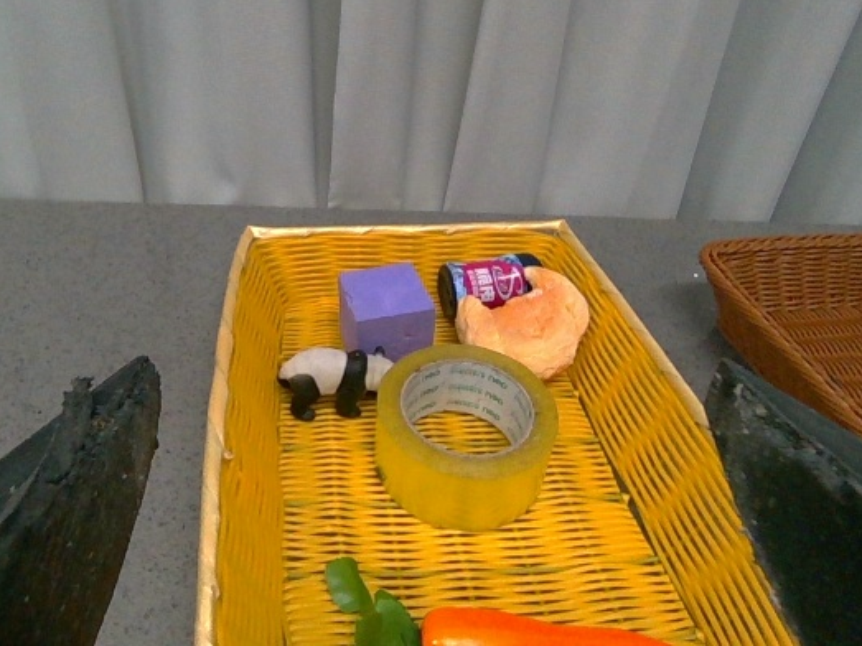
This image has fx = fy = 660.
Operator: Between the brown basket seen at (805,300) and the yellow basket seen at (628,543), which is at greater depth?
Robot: brown basket
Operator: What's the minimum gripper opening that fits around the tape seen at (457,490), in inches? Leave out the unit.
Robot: 3.9
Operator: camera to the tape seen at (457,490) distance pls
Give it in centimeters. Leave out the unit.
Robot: 36.3
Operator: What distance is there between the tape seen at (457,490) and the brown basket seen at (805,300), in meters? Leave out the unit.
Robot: 0.416
